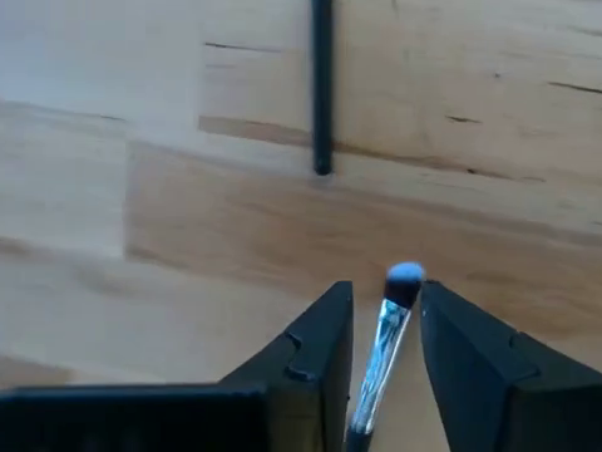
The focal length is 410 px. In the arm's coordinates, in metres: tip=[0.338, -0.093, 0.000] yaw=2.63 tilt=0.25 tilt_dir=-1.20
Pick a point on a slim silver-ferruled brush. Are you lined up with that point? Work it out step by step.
Slim silver-ferruled brush: at (405, 274)
Where the gripper would land: (398, 282)
Error right in the picture ≈ 0.002 m
Error up in the picture ≈ 0.003 m
Picture right, in the arm's axes = (cos(yaw), sin(yaw)) = (cos(2.63), sin(2.63)) = (-0.872, 0.490)
Picture up, in the arm's axes = (-sin(yaw), cos(yaw)) = (-0.490, -0.872)
Move = error right × picture right + error up × picture up = 0.002 × (-0.872, 0.490) + 0.003 × (-0.490, -0.872) = (-0.003, -0.002) m
New position = tip + move = (0.338, -0.093) + (-0.003, -0.002) = (0.335, -0.095) m
Distance to move = √((-0.003)² + (-0.002)²) = 0.004 m
Lined up (within 0.02 m)? 0.004 < 0.02, so yes
